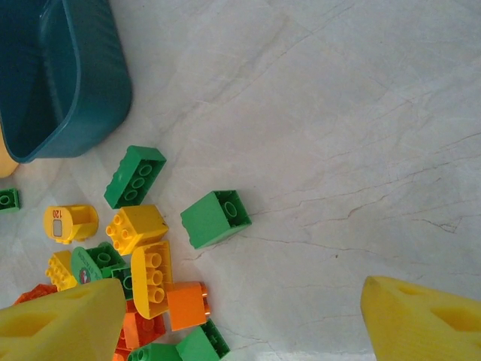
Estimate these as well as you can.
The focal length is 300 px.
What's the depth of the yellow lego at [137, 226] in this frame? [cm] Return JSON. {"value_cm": 25.9}
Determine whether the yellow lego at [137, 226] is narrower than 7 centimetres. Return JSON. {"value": true}
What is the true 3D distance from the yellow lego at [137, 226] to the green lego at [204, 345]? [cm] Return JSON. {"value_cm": 11.5}
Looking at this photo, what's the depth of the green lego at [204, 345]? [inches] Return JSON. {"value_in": 9.5}
